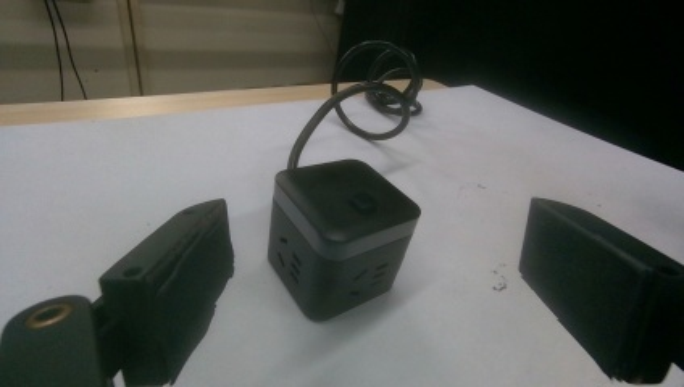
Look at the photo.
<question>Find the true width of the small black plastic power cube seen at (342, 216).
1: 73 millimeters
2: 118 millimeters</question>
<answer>1</answer>
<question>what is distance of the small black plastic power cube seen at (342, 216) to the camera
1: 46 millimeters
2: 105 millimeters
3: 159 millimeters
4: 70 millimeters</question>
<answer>3</answer>
